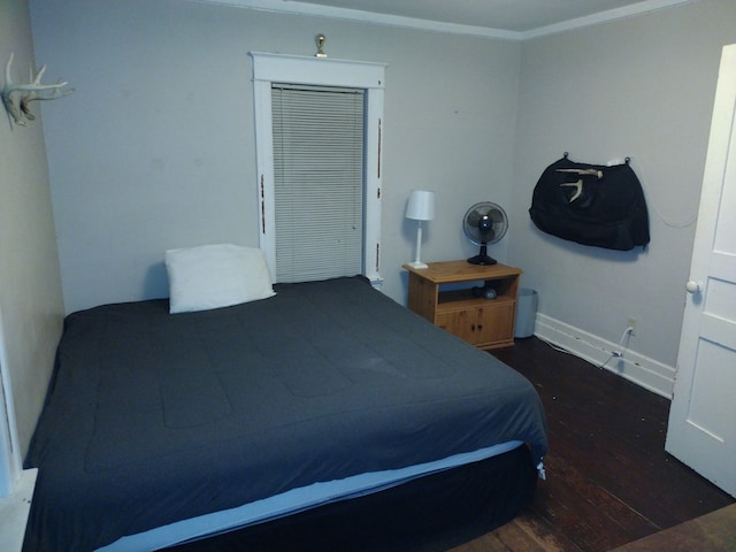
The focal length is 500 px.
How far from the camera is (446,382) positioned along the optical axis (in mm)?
2072

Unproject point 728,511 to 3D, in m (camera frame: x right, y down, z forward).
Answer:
(0.81, 0.53, 1.13)

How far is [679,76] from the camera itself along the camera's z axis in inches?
115

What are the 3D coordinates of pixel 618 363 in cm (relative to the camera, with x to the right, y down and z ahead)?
(170, 60, 344)

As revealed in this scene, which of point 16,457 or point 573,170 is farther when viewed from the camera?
point 573,170

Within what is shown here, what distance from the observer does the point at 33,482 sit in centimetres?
136

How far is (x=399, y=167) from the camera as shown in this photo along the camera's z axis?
12.5ft

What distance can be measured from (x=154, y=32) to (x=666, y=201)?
322 centimetres

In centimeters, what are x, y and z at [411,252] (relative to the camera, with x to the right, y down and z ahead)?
(34, -19, 400)

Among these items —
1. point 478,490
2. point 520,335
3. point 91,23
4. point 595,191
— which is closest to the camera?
point 478,490

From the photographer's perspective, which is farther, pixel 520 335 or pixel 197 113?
pixel 520 335

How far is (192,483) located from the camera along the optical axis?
1.55 meters

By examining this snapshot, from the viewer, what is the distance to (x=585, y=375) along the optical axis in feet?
11.2

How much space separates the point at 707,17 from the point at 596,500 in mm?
2606

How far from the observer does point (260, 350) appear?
7.80 ft

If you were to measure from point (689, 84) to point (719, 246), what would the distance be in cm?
120

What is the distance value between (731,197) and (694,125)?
3.06ft

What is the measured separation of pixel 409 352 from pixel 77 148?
7.34 ft

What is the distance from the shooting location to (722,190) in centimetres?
219

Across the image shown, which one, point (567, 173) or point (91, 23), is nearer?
point (91, 23)

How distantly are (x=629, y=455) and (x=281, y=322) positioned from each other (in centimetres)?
192

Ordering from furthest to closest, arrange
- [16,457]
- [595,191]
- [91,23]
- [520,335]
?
1. [520,335]
2. [595,191]
3. [91,23]
4. [16,457]

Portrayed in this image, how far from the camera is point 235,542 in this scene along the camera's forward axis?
1678 mm
